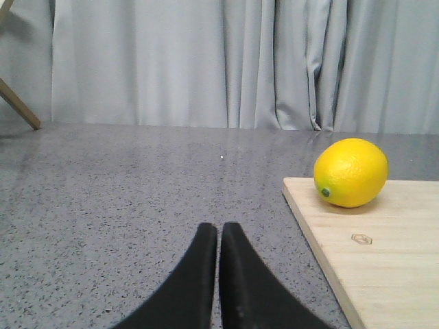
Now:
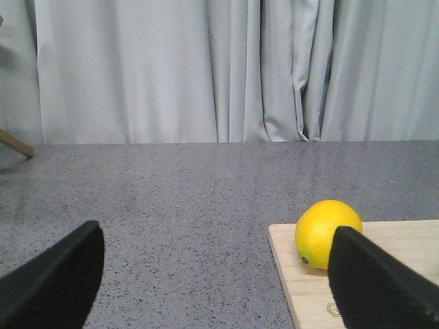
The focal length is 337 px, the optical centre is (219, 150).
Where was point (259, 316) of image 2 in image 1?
[275, 248]
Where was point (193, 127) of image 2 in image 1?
[203, 110]
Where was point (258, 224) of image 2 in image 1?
[271, 183]
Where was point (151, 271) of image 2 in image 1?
[156, 210]
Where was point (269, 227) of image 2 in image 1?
[284, 179]
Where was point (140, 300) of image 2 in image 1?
[144, 230]
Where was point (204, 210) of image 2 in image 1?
[213, 170]
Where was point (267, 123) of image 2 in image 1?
[278, 110]
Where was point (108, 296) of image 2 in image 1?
[109, 226]
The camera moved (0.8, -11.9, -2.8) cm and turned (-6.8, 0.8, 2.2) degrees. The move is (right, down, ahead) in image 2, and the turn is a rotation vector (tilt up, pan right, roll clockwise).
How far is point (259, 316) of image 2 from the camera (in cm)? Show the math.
Match in image 1: (275, 248)
Lens distortion: small
With the camera's turn undone = (275, 248) rotated by (6.8, -0.8, -2.2) degrees = (272, 204)
Disparity in y = 204 − 316 = -112 px
Pixels from centre = 204 − 150 = 54 px
Depth = (focal length × move down − pixels from centre × move ahead) / disparity = (337 × (-11.9) − 54 × (-2.8)) / (-112) = (-4010.3 − (-151.2)) / (-112) = -3859.1 / (-112) = 34.5 cm
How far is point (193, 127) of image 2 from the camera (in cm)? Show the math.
Match in image 1: (203, 110)
Lens distortion: small
With the camera's turn undone = (203, 110) rotated by (6.8, -0.8, -2.2) degrees = (196, 69)
Disparity in y = 69 − 127 = -58 px
Pixels from centre = 69 − 150 = -81 px
Depth = (focal length × move down − pixels from centre × move ahead) / disparity = (337 × (-11.9) − (-81) × (-2.8)) / (-58) = (-4010.3 − 226.8) / (-58) = -4237.1 / (-58) = 73.1 cm
